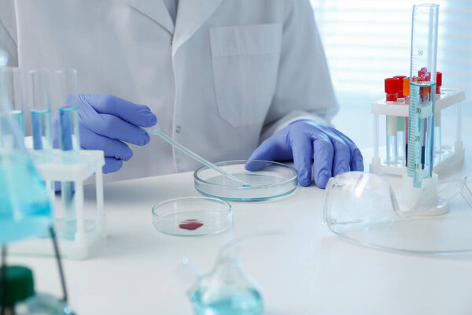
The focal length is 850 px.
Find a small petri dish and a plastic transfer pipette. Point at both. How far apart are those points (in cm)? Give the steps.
Small petri dish: pixel (256, 179), depth ≈ 87.5 cm
Plastic transfer pipette: pixel (192, 153), depth ≈ 84.7 cm
Difference in the image plane ≈ 7.0 cm
Depth difference = 87.5 − 84.7 = 2.8 cm
Straight-line distance = √(difference in the image plane² + depth difference²) = √(7.0² + 2.8²) = 7.5 cm
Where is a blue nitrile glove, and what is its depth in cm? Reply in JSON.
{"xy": [310, 152], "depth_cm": 87.3}
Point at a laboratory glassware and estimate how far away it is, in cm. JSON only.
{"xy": [68, 142], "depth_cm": 68.5}
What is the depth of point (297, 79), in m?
1.137
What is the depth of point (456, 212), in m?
0.774
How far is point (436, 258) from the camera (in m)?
0.687
